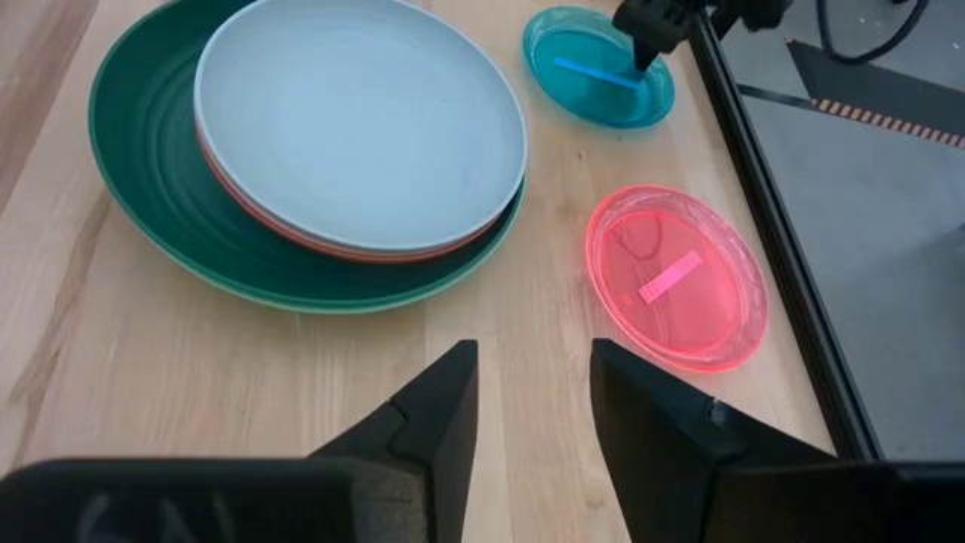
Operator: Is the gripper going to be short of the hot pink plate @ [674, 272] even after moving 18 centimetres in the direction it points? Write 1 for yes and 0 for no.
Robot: 1
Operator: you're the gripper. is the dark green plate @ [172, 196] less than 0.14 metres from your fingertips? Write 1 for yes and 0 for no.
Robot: 0
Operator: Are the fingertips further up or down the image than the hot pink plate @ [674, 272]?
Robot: down
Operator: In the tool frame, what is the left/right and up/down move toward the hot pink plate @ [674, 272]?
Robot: 135 millimetres right / 73 millimetres down
